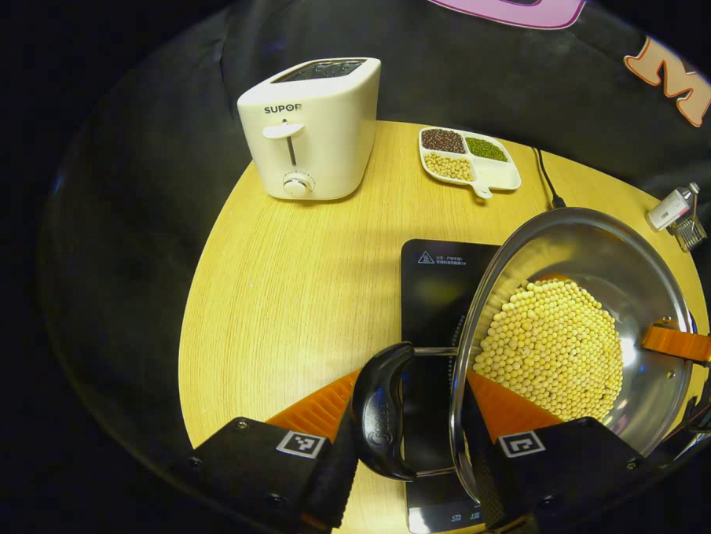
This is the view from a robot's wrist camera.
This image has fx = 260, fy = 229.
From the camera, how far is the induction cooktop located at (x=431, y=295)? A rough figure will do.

0.18 metres.

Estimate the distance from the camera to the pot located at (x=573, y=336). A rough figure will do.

0.15 metres.

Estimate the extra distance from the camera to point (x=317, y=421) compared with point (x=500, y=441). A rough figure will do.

0.04 metres.

